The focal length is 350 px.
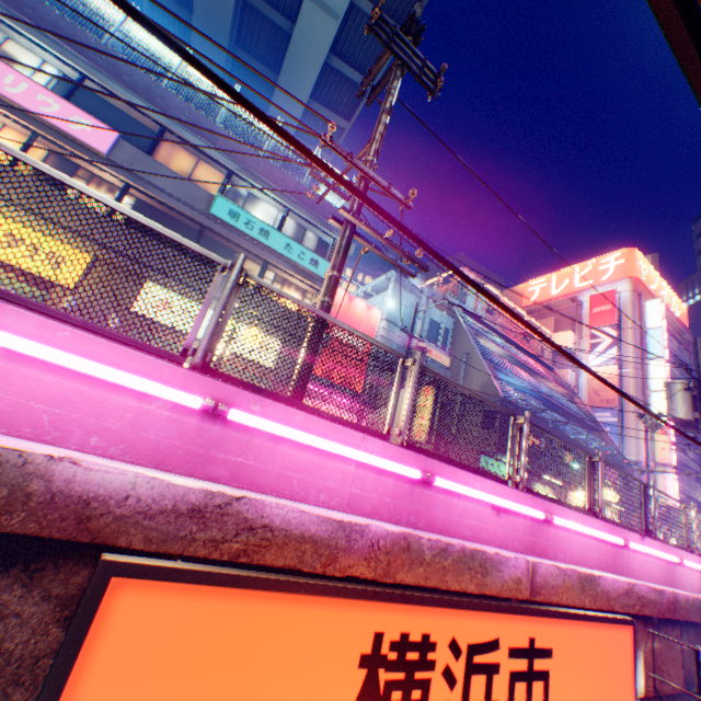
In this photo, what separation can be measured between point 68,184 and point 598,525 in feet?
27.3

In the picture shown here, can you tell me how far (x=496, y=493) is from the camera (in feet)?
15.0

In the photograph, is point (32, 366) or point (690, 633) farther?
point (690, 633)

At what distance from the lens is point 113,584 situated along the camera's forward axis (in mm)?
1968

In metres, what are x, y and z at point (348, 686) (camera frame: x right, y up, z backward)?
(-0.01, -2.49, -2.60)

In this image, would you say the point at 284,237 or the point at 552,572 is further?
the point at 284,237

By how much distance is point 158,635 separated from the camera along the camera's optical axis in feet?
6.68

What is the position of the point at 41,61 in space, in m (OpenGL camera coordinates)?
(-10.79, 10.07, -12.23)

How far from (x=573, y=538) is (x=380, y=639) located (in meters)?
4.09

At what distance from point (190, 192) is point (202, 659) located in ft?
49.4

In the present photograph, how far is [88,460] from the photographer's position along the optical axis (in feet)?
6.45

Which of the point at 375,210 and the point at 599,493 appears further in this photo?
the point at 599,493

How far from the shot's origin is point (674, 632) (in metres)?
5.86

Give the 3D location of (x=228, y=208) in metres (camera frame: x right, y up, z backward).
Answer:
(-4.99, 5.80, -14.33)

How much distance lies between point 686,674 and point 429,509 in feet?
20.5

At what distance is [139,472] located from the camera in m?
2.09

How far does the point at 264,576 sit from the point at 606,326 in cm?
4497

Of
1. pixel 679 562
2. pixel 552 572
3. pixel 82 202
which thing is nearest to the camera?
pixel 552 572

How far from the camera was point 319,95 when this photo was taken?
24.6 m

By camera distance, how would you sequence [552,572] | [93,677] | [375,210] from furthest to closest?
[552,572]
[93,677]
[375,210]

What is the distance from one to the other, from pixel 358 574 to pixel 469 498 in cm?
206

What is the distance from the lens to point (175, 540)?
2.12 m

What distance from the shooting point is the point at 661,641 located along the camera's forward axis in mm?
5559
